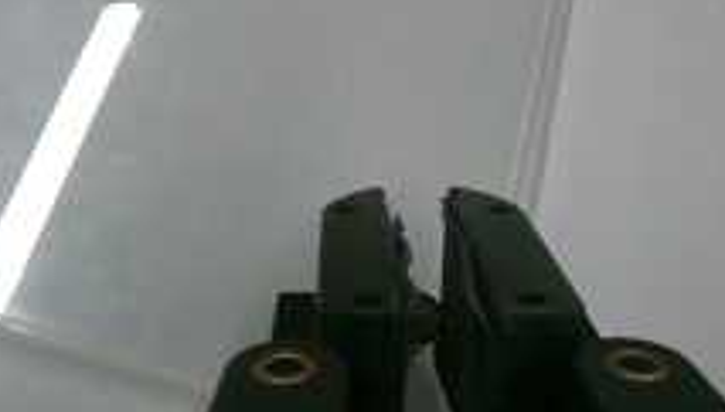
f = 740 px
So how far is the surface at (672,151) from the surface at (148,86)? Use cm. ~9.6 cm
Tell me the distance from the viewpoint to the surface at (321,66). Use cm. Close to 13.8 cm.
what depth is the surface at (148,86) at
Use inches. Around 5.1 in.
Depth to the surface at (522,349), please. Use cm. 7.6 cm.
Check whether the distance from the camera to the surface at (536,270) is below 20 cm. yes
